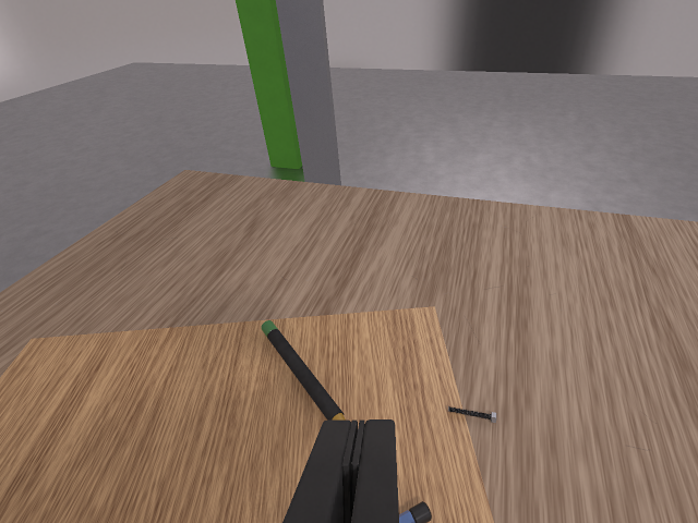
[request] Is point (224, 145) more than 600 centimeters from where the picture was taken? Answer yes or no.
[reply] no
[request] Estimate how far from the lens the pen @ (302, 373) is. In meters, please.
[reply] The pen @ (302, 373) sits 0.283 meters from the camera.
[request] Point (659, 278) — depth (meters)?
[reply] Point (659, 278) is at a depth of 0.342 meters.
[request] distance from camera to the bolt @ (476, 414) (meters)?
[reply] The bolt @ (476, 414) appears at a camera distance of 0.252 meters.
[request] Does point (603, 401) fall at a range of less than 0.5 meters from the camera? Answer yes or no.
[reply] yes
